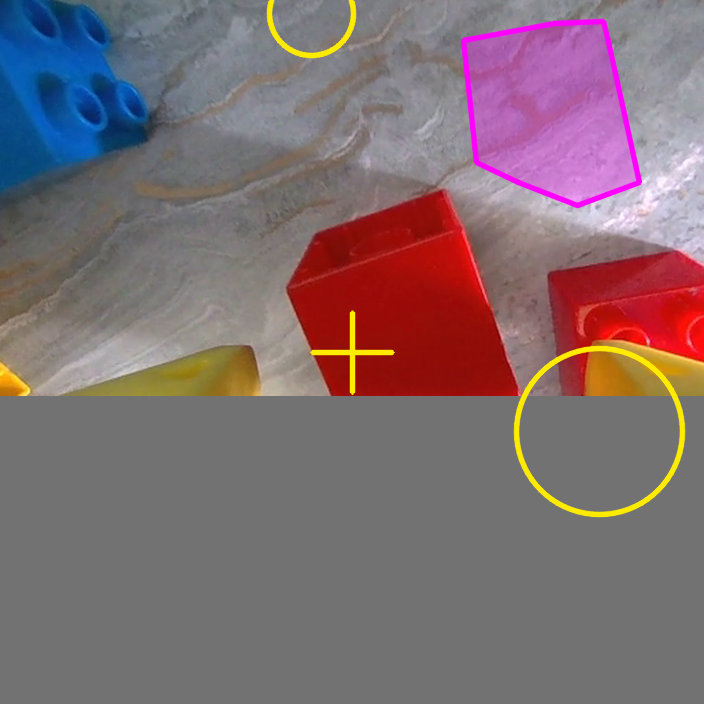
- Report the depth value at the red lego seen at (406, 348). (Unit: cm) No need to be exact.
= 9
